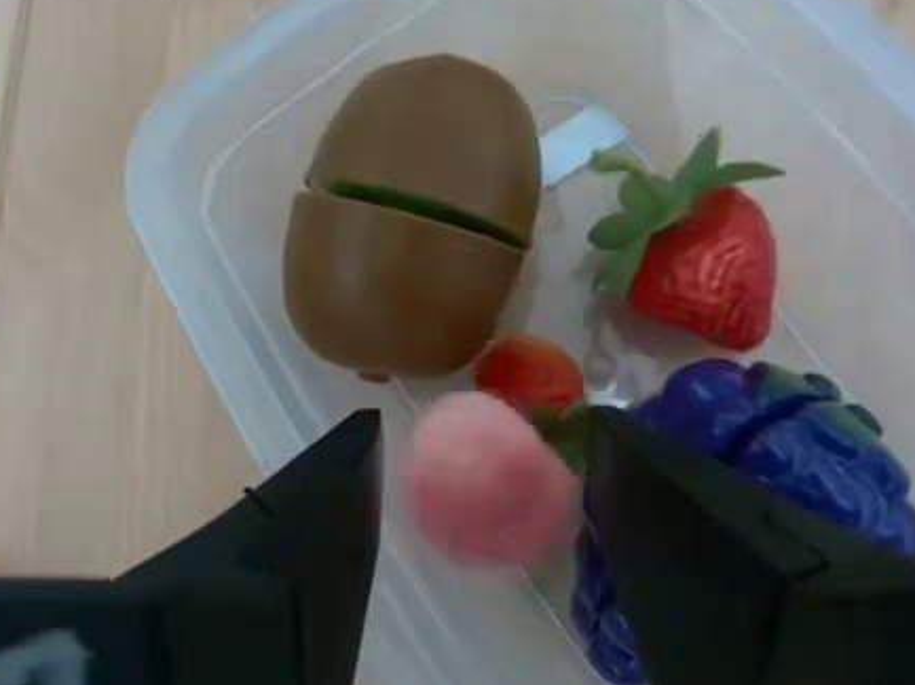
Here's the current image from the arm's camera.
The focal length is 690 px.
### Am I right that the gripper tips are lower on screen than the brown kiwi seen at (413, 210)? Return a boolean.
True.

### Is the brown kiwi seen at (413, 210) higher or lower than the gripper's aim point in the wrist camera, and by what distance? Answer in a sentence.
In the end effector frame, the vertical misalignment between the approach axis and the brown kiwi seen at (413, 210) is 3.1 cm up.

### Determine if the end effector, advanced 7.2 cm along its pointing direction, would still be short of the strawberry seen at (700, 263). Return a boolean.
false

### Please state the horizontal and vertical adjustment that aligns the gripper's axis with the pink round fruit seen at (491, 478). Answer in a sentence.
Aiming the tool tip at the pink round fruit seen at (491, 478) without moving forward requires 0.2 cm right and 0.8 cm down.

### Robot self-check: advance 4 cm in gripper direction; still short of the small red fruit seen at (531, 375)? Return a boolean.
false

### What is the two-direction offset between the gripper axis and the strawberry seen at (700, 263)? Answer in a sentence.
Getting the TCP in line with the strawberry seen at (700, 263) takes 4.4 cm right and 2.0 cm up.

